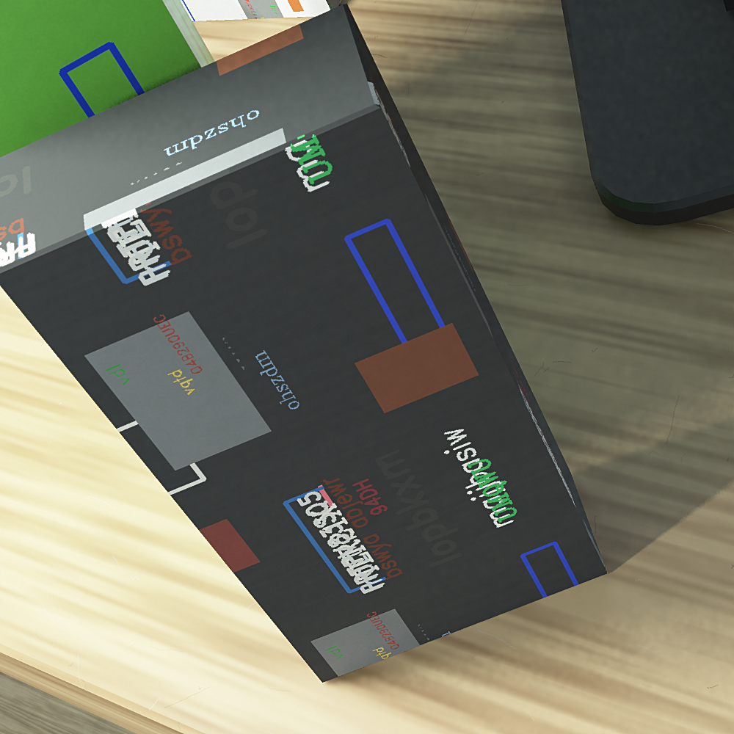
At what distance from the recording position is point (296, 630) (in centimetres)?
42.6

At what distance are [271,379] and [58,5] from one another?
0.301 ft

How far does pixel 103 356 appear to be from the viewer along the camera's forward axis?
342mm

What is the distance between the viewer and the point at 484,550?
41.6cm

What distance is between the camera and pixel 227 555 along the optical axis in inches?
15.66

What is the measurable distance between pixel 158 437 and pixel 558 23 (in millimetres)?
289

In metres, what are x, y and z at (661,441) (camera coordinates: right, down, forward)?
(0.084, 0.021, 0.455)

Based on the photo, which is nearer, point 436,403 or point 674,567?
point 436,403

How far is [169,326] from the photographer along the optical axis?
1.113ft

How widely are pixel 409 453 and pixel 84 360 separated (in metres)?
0.084

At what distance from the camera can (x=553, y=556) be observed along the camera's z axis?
0.424m

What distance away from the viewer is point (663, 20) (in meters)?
0.551

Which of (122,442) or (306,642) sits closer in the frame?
(306,642)

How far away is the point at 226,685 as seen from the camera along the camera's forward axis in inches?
18.03

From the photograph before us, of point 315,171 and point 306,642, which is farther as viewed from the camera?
point 306,642

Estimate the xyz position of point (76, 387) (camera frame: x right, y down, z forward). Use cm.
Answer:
(-10.1, 0.7, 55.9)
